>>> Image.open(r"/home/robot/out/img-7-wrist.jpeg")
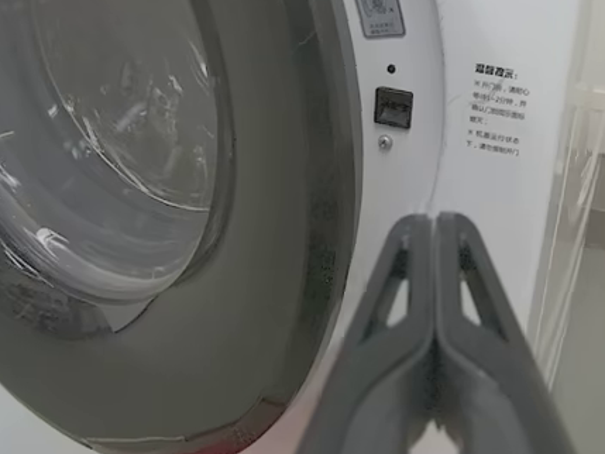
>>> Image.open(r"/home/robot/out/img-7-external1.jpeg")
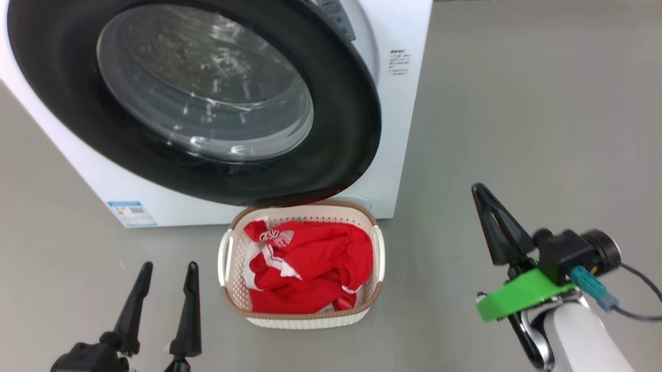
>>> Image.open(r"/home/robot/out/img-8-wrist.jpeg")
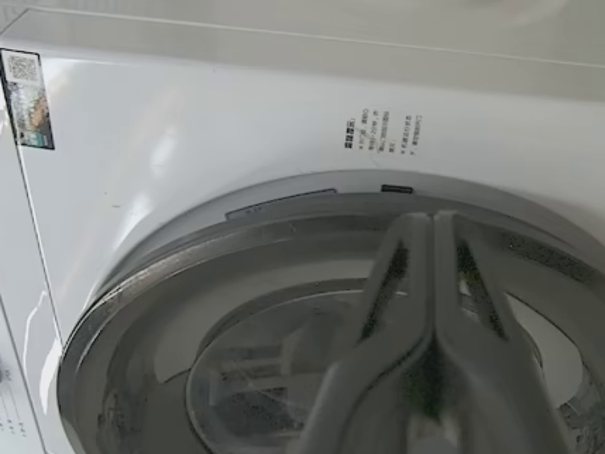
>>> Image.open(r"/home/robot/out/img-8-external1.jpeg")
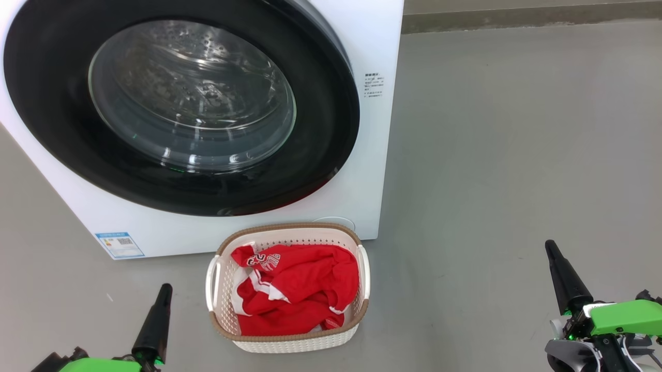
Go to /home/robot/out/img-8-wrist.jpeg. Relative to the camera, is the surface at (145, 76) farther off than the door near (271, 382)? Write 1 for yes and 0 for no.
0
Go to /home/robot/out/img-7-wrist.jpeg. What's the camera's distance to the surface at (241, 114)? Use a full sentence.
Measured from the camera, the surface at (241, 114) is 32.9 centimeters away.
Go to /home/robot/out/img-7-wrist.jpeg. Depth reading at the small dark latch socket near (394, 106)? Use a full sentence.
In camera coordinates, the small dark latch socket near (394, 106) has a depth of 38.0 centimeters.
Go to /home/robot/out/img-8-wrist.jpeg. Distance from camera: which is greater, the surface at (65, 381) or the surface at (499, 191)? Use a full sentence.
Depth comparison of the surface at (65, 381) and the surface at (499, 191): the farther is the surface at (65, 381).
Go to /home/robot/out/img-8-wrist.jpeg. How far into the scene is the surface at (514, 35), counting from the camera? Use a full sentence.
The surface at (514, 35) lies at roughly 45.2 centimeters from the camera.
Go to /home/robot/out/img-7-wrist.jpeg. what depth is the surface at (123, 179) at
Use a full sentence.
The depth of the surface at (123, 179) is 53.9 centimeters.
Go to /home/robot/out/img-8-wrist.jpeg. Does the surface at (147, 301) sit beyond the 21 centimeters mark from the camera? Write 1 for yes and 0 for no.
1
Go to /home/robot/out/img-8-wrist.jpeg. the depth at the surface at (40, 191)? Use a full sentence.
The depth of the surface at (40, 191) is 48.8 centimeters.
